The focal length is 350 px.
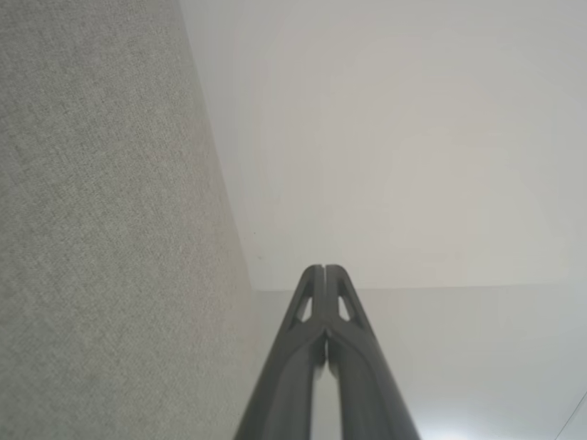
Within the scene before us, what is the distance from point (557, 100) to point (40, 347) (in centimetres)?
59.4

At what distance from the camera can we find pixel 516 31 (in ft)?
1.323

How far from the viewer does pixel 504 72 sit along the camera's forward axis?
43.4 centimetres

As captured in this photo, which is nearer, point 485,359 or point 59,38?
point 59,38

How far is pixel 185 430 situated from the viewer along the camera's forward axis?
26.4 centimetres

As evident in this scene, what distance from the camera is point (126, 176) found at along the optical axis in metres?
0.226

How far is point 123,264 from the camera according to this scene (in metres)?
0.218

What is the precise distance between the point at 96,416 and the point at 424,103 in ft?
1.598

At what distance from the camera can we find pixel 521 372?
2.620 feet

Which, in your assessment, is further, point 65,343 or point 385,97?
point 385,97

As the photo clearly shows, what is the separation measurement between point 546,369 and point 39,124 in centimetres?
103.8

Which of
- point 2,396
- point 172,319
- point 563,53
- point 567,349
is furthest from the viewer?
point 567,349

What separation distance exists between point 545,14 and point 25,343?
0.567 meters

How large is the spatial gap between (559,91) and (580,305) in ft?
1.600

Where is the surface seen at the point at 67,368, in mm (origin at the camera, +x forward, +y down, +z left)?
(175, 71, 107)

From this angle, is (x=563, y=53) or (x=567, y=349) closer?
(x=563, y=53)

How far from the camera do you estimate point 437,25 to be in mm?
421

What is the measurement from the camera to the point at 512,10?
0.392m

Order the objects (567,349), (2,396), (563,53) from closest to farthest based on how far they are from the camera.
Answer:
(2,396) < (563,53) < (567,349)

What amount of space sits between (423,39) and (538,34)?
14.3 cm

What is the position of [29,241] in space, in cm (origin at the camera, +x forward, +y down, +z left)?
(16.0, 0.9, 11.4)

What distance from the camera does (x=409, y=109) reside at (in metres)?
0.486

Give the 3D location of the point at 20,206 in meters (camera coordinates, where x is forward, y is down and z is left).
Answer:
(0.157, -0.006, 0.115)
